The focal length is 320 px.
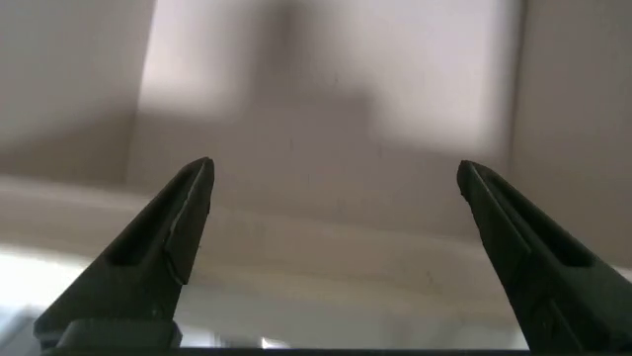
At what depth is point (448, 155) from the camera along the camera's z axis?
0.890ft

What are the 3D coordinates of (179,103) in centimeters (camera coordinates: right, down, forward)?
(-11.6, -6.2, 27.6)

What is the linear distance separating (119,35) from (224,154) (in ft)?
0.39

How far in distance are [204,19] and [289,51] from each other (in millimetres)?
79

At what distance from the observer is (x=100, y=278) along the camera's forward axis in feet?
0.23

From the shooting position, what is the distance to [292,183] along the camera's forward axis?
27.2cm

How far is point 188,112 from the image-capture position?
0.905 feet

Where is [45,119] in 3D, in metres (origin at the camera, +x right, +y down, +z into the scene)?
(-0.166, -0.034, 0.198)

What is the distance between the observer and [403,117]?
0.28 metres

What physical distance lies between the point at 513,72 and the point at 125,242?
0.30 metres

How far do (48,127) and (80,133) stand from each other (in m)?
0.02

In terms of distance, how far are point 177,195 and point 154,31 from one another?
23.6 cm

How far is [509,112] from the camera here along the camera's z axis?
0.27m

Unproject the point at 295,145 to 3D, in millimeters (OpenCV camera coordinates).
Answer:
(-16, -25, 274)

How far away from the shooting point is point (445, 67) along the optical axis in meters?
0.28

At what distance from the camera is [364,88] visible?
0.28 metres

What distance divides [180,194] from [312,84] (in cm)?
19.6

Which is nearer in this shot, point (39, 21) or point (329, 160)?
point (39, 21)

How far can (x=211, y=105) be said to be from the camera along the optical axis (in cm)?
27.7

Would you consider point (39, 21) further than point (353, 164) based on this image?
No
